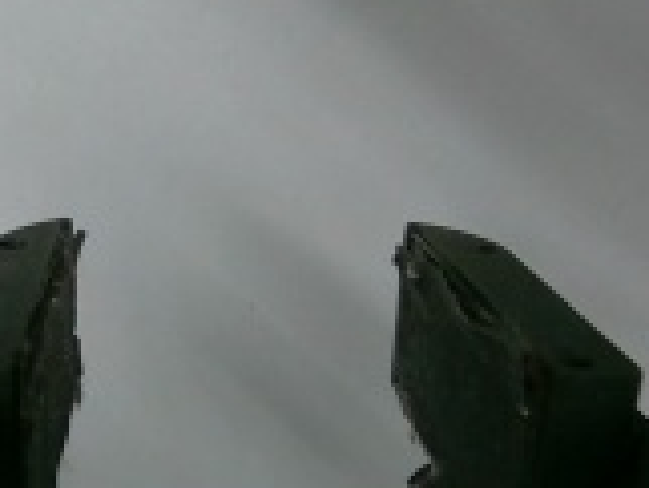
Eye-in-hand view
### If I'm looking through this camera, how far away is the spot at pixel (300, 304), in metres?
Around 0.152 m.

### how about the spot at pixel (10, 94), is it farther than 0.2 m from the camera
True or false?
False.

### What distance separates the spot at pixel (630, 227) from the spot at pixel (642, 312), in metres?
Around 0.014 m.

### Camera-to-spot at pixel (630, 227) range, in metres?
Around 0.157 m.

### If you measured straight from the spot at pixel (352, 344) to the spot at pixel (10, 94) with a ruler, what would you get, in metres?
Around 0.073 m.

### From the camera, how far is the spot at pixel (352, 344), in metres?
Around 0.153 m.

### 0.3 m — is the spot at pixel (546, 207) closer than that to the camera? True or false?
True.

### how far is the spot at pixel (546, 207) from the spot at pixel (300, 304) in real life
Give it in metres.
Around 0.044 m.

